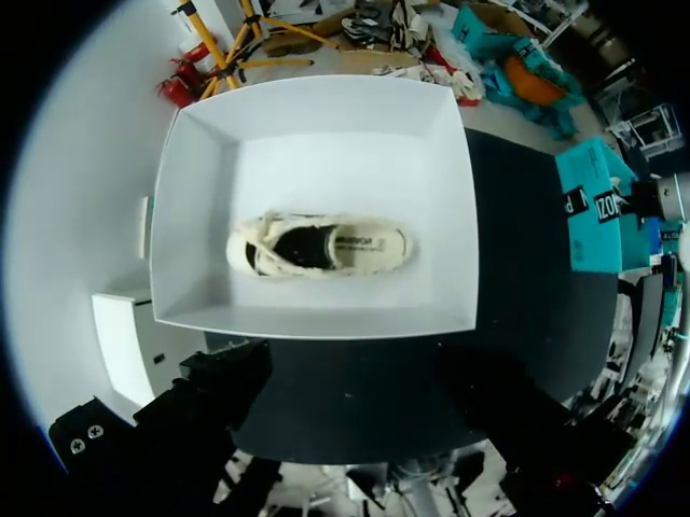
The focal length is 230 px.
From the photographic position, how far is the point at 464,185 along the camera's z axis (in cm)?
22.2

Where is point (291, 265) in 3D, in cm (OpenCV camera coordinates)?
(-6.8, 0.1, 25.3)

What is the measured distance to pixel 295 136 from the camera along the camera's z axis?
34.2 centimetres

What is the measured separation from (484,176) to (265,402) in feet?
1.91

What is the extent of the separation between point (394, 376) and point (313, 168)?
368 millimetres

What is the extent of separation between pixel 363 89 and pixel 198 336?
104.3 cm

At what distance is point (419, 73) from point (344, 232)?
1.43 meters

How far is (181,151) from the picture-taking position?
23.3cm

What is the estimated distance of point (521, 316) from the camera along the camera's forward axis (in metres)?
0.35

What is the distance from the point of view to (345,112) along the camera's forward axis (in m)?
0.29

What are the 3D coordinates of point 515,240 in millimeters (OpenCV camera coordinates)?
(312, -45, 350)

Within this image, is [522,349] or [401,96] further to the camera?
[522,349]

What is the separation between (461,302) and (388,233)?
0.14 m

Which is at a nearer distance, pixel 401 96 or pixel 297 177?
pixel 401 96

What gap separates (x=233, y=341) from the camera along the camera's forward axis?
340 millimetres

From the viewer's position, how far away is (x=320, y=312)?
314 millimetres

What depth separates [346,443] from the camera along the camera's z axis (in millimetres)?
347

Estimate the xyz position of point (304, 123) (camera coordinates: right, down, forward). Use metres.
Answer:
(-0.075, -0.228, 0.312)

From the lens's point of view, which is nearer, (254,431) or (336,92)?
(336,92)

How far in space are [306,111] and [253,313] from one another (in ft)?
0.99

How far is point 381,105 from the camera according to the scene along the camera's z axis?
263mm
